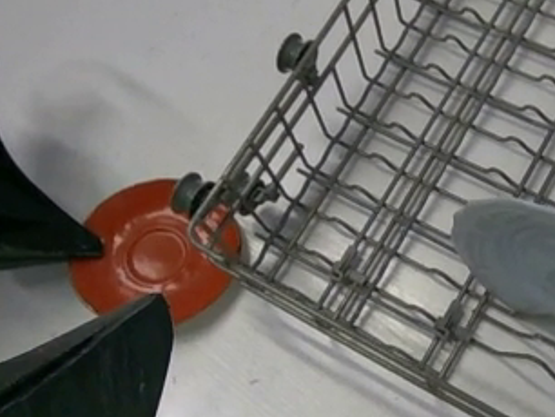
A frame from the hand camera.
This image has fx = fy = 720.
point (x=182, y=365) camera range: 20.5 in
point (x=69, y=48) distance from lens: 26.4 in
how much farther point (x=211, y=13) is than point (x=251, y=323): 4.9 in
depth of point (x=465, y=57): 21.7 in
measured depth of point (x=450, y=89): 21.2 in
